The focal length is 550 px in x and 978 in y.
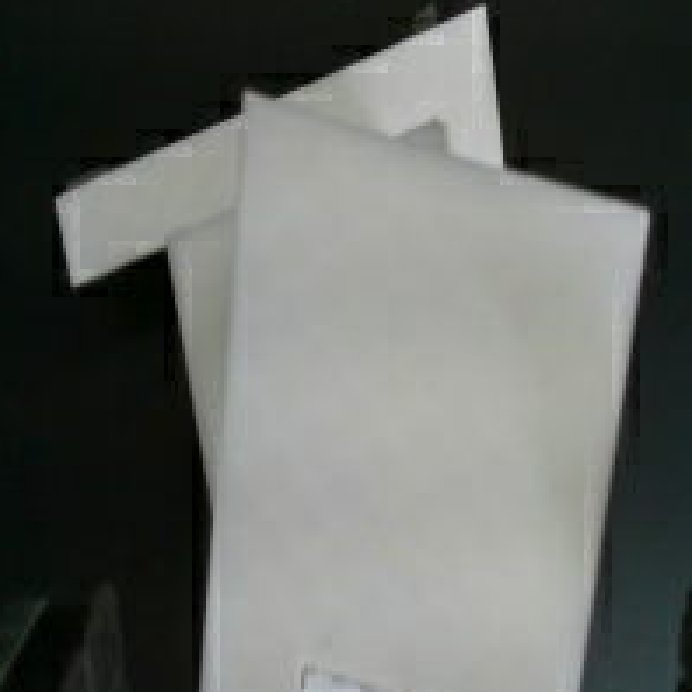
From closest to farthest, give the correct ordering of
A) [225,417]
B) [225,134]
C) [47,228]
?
1. [225,417]
2. [225,134]
3. [47,228]

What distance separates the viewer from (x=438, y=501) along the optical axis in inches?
3.24

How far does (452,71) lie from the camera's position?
0.699 ft

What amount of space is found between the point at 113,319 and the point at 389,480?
0.665 ft

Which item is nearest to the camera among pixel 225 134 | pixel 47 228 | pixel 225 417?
pixel 225 417

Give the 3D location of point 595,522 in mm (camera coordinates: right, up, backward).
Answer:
(37, -15, -81)

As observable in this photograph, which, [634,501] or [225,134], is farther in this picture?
[634,501]

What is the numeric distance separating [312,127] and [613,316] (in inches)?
1.80

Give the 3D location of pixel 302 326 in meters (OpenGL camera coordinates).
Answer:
(-0.006, 0.002, -0.082)

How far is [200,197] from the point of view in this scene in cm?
21.7

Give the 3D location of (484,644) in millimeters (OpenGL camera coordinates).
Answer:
(21, -26, -84)

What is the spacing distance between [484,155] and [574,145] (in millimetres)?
58

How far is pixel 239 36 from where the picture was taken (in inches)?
9.53

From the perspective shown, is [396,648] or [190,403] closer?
[396,648]

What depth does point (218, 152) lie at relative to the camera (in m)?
0.216

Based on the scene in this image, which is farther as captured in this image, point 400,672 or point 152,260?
point 152,260

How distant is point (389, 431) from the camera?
0.082 m

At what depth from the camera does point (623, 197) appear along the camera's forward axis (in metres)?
0.249

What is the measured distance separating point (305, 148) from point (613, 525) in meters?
0.236

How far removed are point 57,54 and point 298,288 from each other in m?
0.208

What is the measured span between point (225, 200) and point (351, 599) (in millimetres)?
151

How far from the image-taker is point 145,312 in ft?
0.824

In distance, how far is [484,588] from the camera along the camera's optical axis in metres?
0.083
